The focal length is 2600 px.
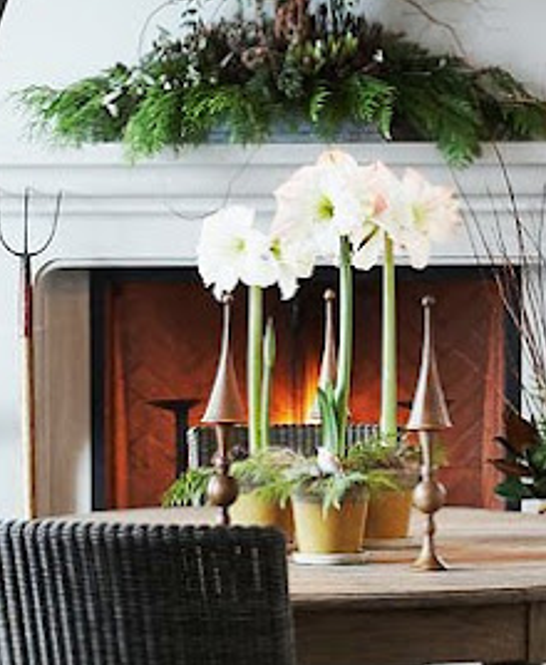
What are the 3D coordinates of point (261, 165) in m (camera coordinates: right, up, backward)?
(-0.03, 0.44, -6.91)

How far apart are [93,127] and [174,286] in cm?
71

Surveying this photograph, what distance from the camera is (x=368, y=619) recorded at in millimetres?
4170

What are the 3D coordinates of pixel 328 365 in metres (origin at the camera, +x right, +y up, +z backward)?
(0.11, -0.06, -4.92)

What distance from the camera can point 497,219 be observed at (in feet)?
23.0

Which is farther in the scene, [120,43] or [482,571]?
[120,43]

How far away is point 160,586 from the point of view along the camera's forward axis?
3472 millimetres

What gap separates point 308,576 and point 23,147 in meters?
2.85

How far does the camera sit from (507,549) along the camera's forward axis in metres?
4.75

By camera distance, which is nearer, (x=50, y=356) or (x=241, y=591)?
(x=241, y=591)

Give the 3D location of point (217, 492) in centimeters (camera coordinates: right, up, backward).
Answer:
(-10, -27, -446)

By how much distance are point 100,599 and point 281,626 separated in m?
0.26

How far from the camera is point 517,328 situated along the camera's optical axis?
717cm

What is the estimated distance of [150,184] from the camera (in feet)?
22.7

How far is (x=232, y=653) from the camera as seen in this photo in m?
3.46

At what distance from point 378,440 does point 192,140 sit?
6.90 ft

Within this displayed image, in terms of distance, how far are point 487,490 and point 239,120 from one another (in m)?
1.35

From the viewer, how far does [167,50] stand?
22.9 feet

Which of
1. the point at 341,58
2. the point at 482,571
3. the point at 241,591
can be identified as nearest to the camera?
the point at 241,591

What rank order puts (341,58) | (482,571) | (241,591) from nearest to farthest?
(241,591) < (482,571) < (341,58)

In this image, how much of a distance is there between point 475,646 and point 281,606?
2.68 feet

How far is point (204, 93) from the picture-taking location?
6.82m
